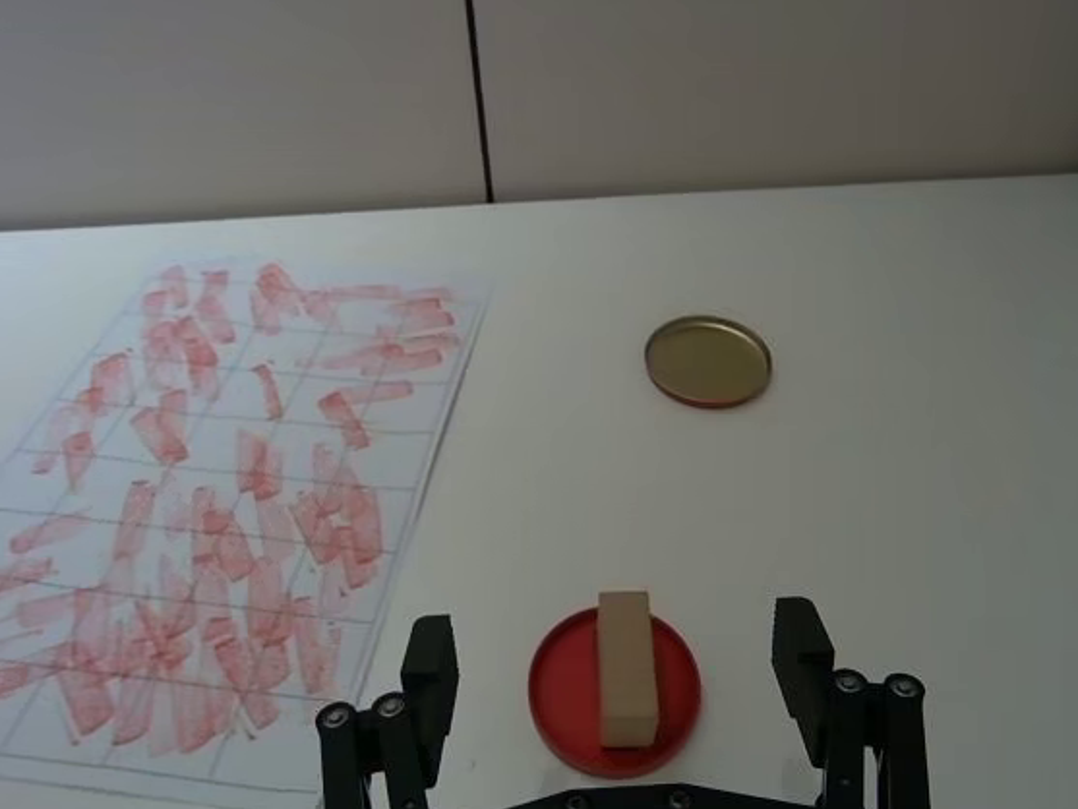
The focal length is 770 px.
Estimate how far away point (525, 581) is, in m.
0.308
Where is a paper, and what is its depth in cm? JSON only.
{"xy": [194, 529], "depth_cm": 32.2}
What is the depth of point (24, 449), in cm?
34.9
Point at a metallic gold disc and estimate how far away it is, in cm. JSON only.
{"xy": [705, 360], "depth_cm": 38.7}
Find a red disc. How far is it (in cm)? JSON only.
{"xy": [564, 684], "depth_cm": 27.7}
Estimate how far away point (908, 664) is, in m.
0.287
